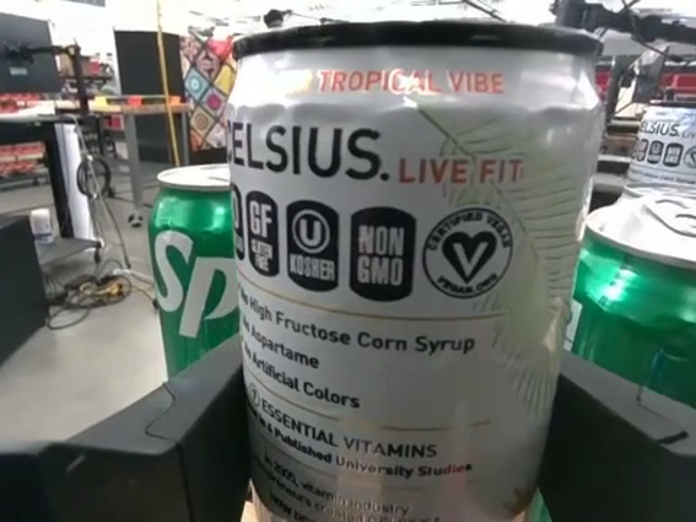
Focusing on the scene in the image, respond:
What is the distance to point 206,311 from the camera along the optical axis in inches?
7.08

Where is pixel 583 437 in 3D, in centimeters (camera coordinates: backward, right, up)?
(-7.5, 3.8, -2.8)

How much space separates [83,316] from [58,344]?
0.281 metres

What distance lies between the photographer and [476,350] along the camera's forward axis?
2.24 inches

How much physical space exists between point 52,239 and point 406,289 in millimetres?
3536

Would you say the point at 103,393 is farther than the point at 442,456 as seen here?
Yes

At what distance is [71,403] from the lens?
173.5 cm

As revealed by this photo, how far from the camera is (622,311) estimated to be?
0.117 metres

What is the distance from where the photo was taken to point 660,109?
9.05 inches

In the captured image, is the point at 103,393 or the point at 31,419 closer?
the point at 31,419

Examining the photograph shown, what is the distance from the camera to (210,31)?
17.190 feet

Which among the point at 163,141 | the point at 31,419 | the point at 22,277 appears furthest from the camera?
the point at 163,141

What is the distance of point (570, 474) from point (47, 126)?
132.58 inches

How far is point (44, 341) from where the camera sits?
7.005ft

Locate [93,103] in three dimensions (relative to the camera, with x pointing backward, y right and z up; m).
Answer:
(-3.457, -1.895, 1.171)

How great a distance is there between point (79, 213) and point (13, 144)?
1.791 ft

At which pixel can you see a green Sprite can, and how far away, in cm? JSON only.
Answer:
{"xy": [197, 261], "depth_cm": 17.4}

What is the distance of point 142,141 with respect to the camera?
4025 millimetres
